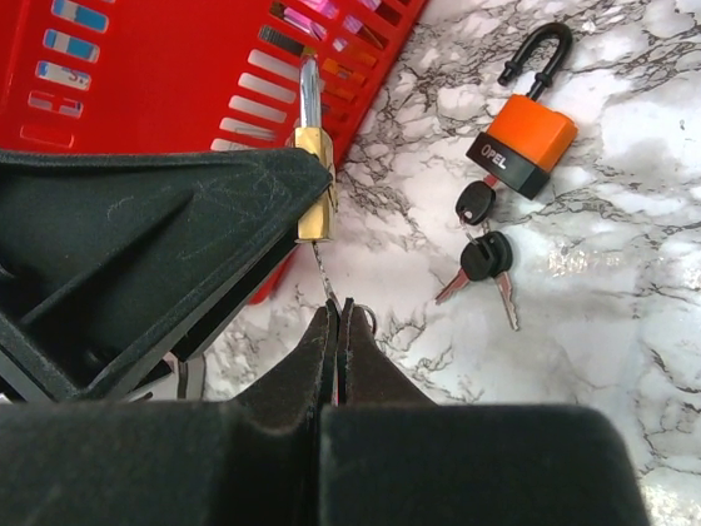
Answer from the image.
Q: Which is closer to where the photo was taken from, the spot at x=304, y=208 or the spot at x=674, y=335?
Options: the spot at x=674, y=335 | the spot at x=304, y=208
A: the spot at x=304, y=208
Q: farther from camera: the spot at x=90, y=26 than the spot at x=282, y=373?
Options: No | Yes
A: Yes
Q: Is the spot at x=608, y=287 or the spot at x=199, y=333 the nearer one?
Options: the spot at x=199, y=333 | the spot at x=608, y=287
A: the spot at x=199, y=333
